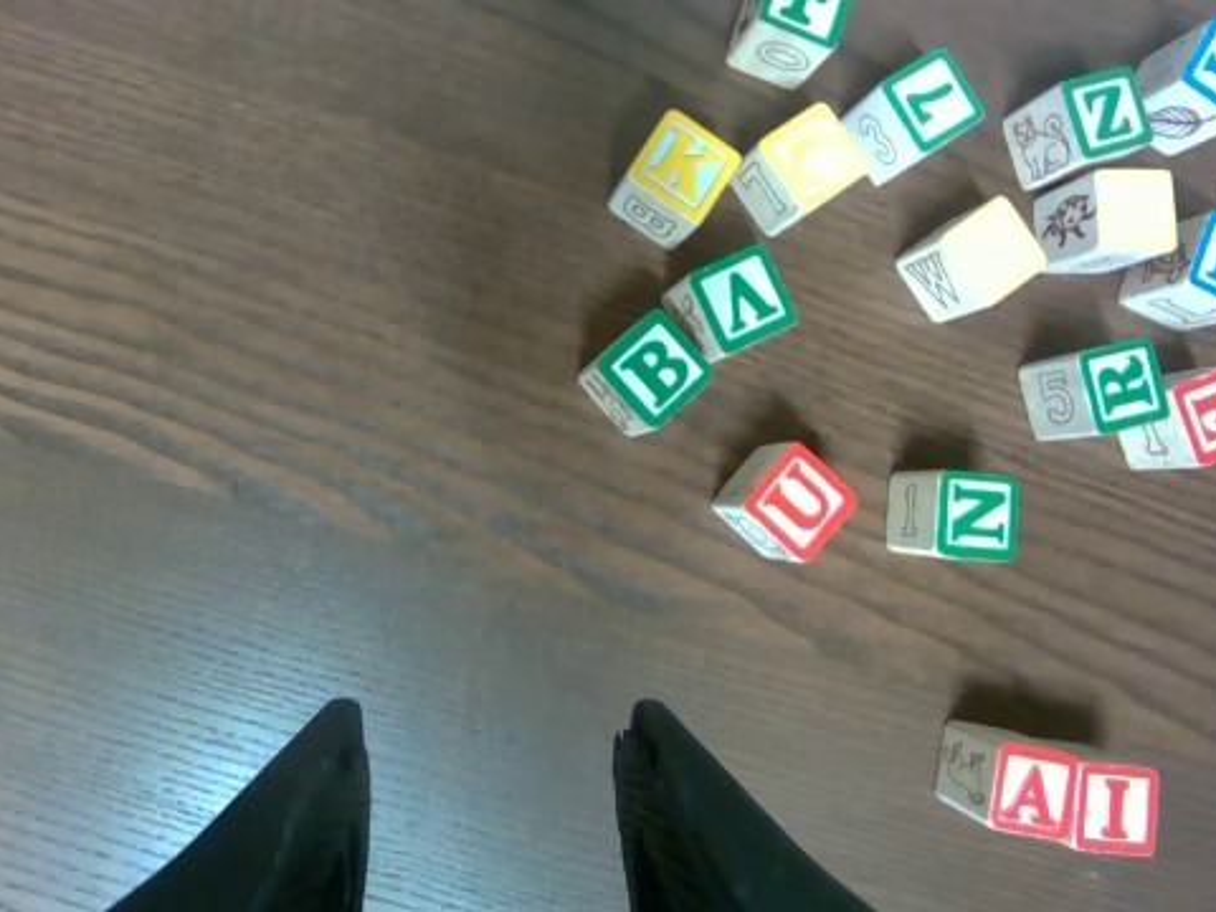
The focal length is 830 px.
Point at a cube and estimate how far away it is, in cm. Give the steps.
Position in the image: (1080, 125)
Endpoints: (1061, 85), (1090, 166)
Size in pixels = √((1090 − 1061)² + (166 − 85)²) = 86 px
Real size ≈ 3.1 cm
Depth = focal length × real size / size in pixels = 830 × 3.1 / 86 = 29.9 cm
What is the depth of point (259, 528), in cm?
28.7
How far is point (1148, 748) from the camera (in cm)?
31.3
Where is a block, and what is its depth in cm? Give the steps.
Position in the image: (680, 173)
Endpoints: (640, 232), (709, 129)
Size in pixels = √((709 − 640)² + (232 − 129)²) = 124 px
Real size ≈ 4.1 cm
Depth = focal length × real size / size in pixels = 830 × 4.1 / 124 = 27.4 cm
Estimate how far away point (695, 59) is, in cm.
31.1
